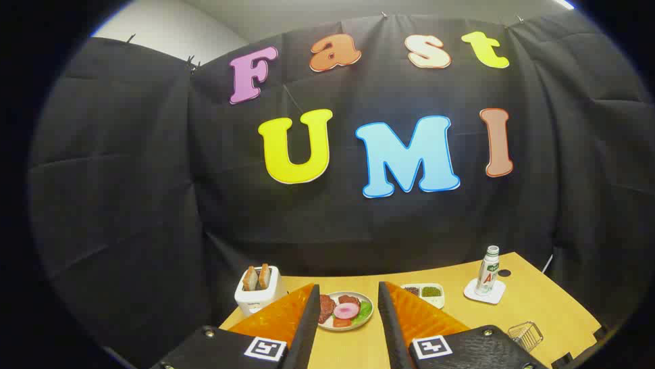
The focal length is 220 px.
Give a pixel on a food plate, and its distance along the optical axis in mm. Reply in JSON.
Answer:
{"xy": [344, 311], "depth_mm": 531}

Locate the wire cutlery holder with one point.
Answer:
(526, 334)

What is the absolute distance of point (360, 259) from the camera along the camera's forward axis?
831 mm

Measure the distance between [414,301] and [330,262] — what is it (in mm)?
802

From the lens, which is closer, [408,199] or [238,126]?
[408,199]

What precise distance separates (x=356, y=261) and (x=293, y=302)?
0.781 m

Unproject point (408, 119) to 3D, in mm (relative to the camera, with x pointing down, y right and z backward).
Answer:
(-277, 292, -745)

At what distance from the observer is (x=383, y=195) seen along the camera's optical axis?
789 mm

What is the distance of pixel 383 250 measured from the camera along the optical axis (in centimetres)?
81.3

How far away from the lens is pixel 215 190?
2.962 ft

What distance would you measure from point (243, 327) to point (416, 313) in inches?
3.51

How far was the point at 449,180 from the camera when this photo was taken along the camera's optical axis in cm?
74.3

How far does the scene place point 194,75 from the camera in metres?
0.880

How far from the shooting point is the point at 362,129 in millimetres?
776

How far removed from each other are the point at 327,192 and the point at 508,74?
1.069m

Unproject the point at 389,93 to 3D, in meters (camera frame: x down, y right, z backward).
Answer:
(-0.396, 0.224, -0.745)

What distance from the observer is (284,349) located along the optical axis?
0.200ft

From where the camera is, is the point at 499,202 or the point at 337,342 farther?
the point at 499,202

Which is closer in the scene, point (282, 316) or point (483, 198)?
point (282, 316)
